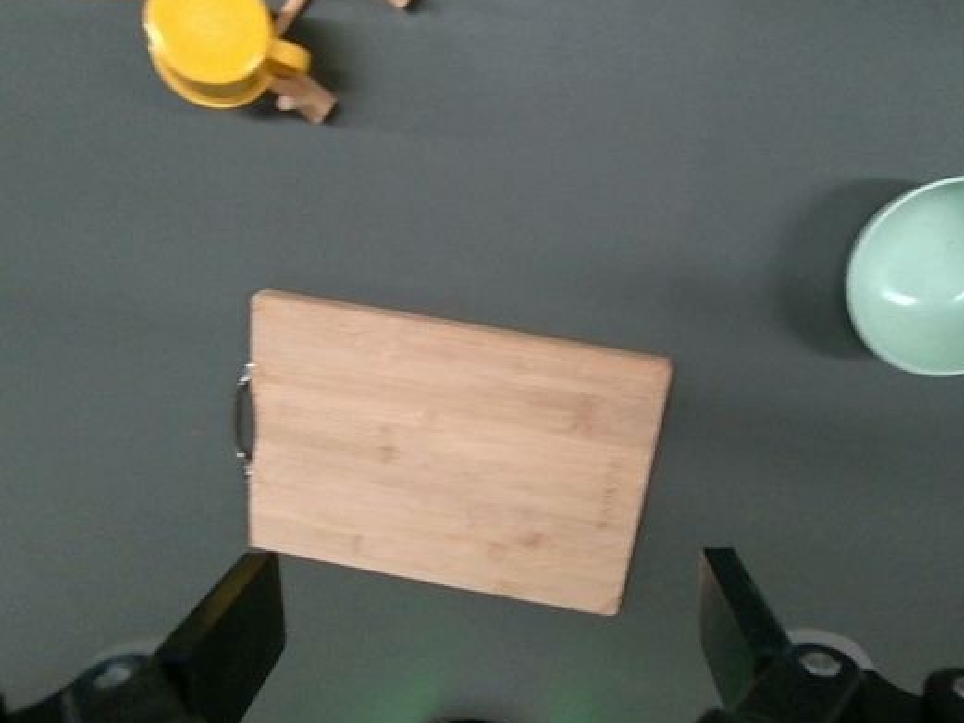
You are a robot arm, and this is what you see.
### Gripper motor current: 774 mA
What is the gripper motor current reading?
The gripper motor current is 774 mA.

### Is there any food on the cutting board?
No, the cutting board is empty.

### On which side, left or right, of the fingers is the wooden cutting board located at x=450, y=450? Return JSON.
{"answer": "left"}

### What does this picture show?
It shows a wooden board, a yellow mug and a pale green bowl on a dark grey surface, with black gripper fingers at the bottom.

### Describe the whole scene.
A light wooden cutting board with a metal handle lies on a dark grey surface. A yellow mug on a wooden rack is at the top left, and a pale green bowl is partly in view at the right. Two black gripper fingers reach in from the bottom corners.

### Give the along-axis distance from the fingertip plane to the wooden cutting board located at x=450, y=450. [mm] Return JSON.
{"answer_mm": 419}

